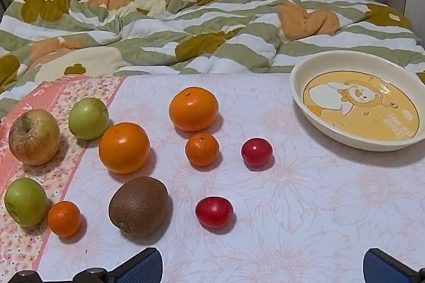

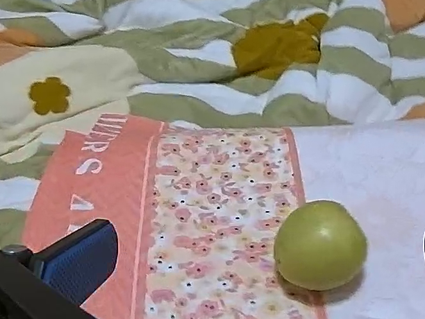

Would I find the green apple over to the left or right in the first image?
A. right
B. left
B
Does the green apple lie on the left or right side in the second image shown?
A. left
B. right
B
